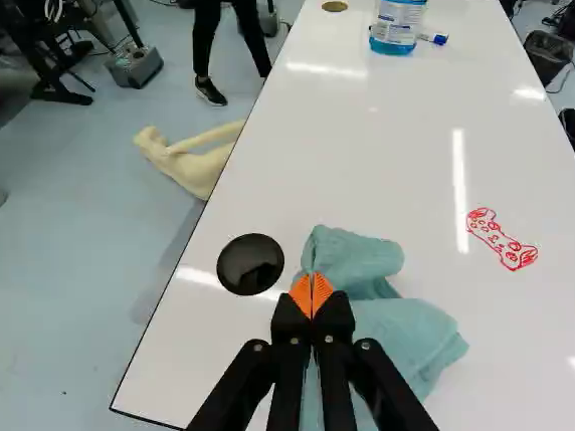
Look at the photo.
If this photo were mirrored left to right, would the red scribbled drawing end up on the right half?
No
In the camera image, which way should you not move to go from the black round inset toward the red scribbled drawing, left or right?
Left
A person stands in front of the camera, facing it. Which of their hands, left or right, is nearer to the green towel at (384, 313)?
Left
